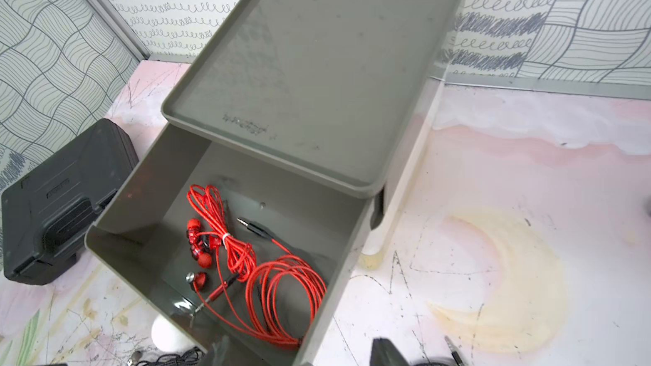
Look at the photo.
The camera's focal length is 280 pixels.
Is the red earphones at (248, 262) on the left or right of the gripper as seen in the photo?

left

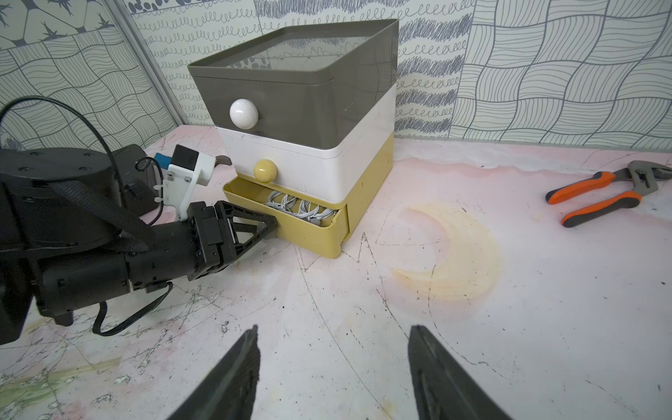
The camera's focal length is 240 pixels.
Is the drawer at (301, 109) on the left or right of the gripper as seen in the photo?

left

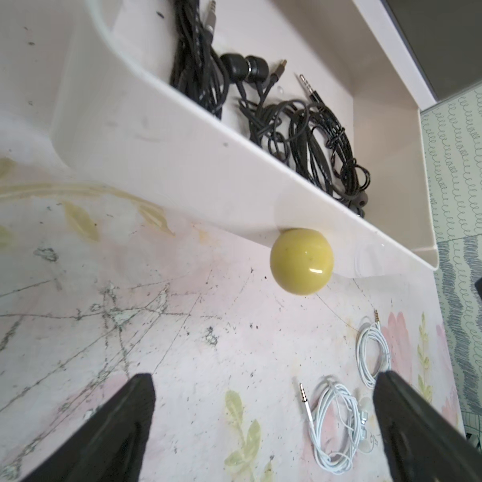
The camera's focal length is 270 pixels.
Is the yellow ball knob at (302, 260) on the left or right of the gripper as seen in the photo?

right

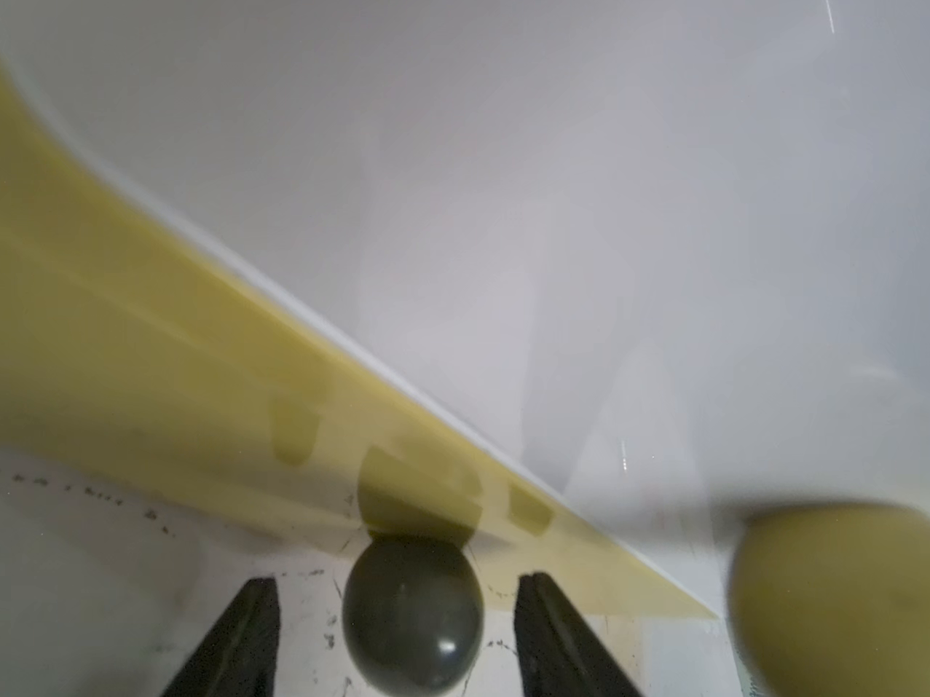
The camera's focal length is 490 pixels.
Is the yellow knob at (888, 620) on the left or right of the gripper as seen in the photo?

right

